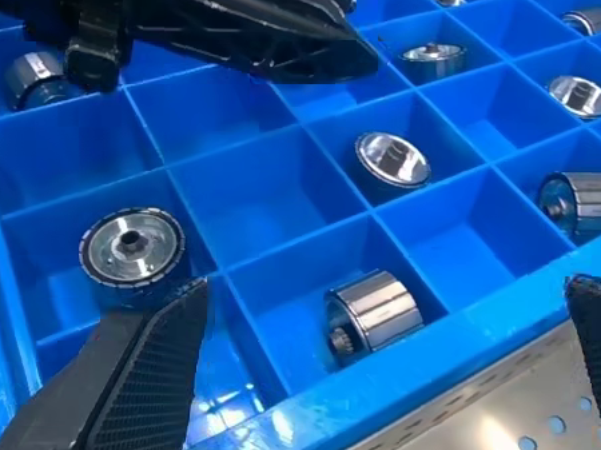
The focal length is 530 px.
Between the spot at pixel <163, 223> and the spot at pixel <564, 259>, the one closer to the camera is the spot at pixel <564, 259>.
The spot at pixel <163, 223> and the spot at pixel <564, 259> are 13.7 cm apart.
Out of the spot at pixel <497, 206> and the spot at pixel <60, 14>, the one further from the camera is the spot at pixel <497, 206>.
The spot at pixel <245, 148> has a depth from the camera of 20.8 cm.
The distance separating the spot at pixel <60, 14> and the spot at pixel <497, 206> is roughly 16.9 cm.
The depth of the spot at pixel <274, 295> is 19.7 cm.
